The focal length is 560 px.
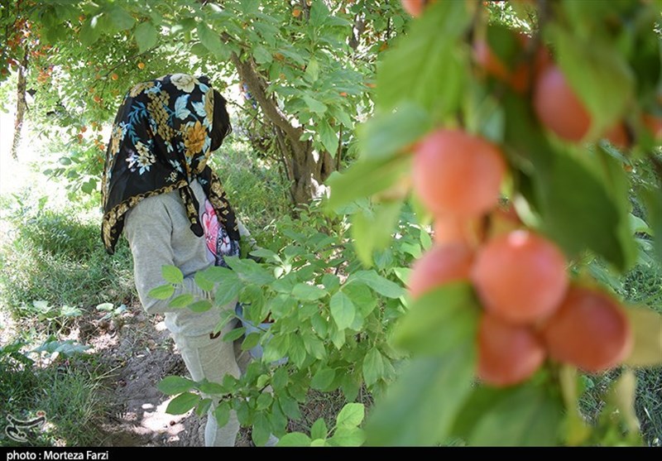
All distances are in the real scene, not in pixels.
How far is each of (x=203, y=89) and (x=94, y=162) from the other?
152cm

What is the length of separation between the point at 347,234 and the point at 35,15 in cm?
126

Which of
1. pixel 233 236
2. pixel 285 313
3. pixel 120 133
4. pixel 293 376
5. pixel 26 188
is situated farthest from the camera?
pixel 26 188

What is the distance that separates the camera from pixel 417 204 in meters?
0.41

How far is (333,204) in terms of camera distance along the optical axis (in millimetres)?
306

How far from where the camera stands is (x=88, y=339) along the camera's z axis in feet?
11.1

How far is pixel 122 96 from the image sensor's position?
132 inches

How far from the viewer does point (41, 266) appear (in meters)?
3.80

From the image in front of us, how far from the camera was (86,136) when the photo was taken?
4605 mm

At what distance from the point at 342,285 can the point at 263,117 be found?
305 centimetres

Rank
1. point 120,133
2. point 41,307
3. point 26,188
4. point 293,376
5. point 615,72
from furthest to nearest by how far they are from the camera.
point 26,188
point 41,307
point 120,133
point 293,376
point 615,72

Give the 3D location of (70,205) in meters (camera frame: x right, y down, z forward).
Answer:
(-2.10, -0.20, 4.50)

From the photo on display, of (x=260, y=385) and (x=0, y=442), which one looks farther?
(x=0, y=442)

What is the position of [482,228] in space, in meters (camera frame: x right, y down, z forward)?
(0.08, 0.00, 0.28)

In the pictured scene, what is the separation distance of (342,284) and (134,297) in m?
2.81

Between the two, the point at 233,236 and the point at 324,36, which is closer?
the point at 324,36

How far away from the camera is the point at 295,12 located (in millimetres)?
2572

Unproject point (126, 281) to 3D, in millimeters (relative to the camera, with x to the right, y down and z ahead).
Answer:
(-1392, 349, 3783)

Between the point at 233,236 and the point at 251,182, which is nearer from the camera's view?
the point at 233,236

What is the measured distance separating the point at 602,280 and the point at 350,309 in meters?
0.65

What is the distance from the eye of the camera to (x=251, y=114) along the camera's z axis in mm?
3871

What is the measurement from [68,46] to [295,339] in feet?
7.80

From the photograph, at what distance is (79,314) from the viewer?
3.40 meters
